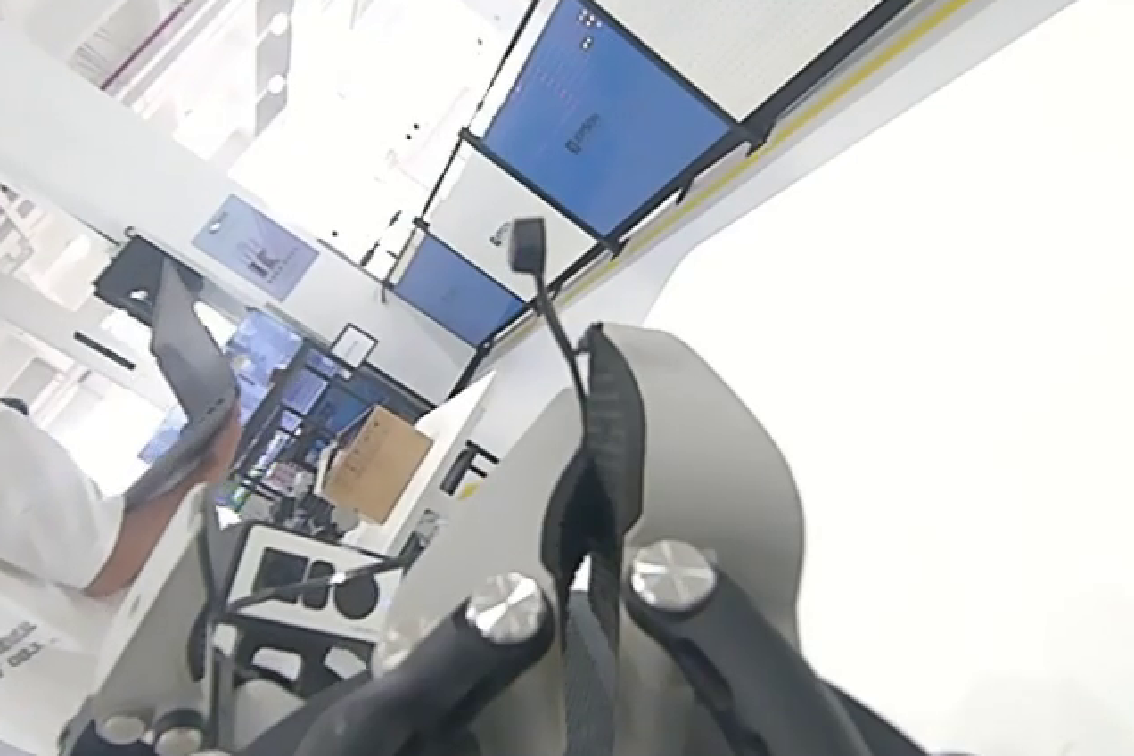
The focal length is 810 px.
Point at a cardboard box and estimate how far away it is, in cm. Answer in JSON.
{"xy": [384, 457], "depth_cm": 177.0}
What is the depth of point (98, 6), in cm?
471.8
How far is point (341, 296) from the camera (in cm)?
475.5
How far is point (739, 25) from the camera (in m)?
2.82
